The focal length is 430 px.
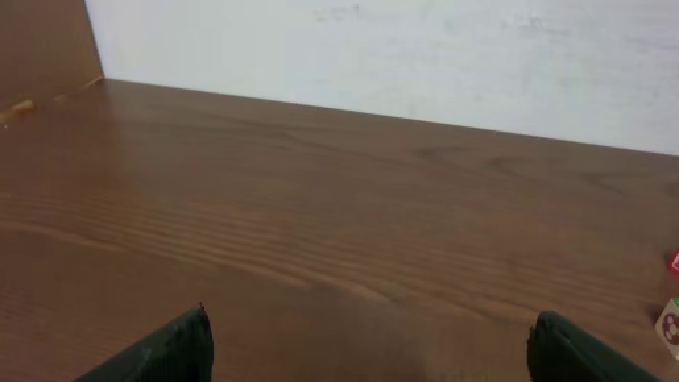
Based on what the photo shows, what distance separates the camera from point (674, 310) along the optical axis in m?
0.28

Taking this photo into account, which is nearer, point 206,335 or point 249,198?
point 206,335

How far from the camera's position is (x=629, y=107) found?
0.51 m

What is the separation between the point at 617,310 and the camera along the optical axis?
314 mm

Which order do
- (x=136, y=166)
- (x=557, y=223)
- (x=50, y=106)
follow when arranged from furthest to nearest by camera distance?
(x=50, y=106) > (x=136, y=166) > (x=557, y=223)

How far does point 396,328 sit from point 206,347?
0.738ft

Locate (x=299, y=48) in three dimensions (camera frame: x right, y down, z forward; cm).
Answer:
(-5.3, -19.5, 58.5)

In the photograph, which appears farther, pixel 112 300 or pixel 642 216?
pixel 642 216

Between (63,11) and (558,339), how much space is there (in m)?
0.73

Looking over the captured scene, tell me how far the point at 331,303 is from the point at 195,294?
100 millimetres

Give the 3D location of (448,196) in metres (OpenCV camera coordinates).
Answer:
(0.114, 0.006, 0.438)

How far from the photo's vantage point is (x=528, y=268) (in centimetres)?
35.2

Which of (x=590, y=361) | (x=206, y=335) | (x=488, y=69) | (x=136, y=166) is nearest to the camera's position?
(x=590, y=361)

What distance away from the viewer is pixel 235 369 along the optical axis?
10.76 inches

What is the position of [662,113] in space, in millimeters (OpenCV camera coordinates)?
(410, -98, 506)

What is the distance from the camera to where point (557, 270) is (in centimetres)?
35.1

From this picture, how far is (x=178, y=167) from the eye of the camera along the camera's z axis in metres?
0.47

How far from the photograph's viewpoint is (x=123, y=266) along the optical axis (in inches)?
13.66

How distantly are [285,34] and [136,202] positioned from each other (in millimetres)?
299

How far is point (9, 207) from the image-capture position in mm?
409

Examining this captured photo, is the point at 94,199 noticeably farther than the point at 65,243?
Yes

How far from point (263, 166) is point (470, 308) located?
0.27 metres

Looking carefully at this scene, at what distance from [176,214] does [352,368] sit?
22.4cm
